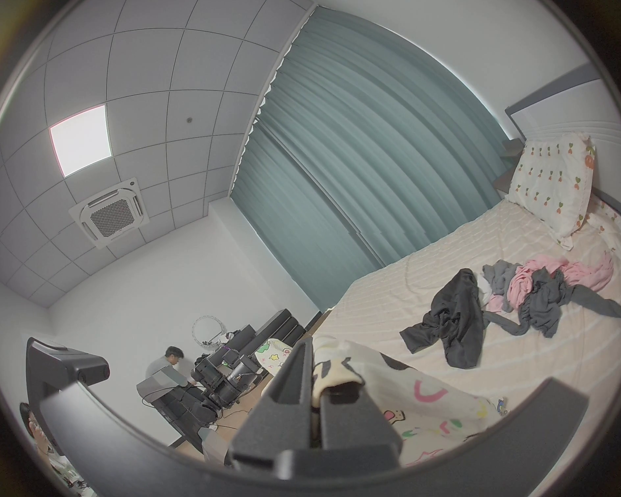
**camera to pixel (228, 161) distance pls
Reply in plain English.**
Roughly 238 cm.

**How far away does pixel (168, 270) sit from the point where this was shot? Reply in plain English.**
Approximately 233 cm.

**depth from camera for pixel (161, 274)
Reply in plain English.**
Looks like 223 cm.

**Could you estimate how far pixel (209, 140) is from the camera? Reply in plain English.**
The depth is 179 cm.

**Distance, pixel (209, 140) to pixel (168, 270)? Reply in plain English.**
Straight line: 214 cm.

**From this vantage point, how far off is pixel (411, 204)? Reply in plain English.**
It's roughly 140 cm from the lens.

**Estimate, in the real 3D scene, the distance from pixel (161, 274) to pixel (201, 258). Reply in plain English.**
It comes to 76 cm.

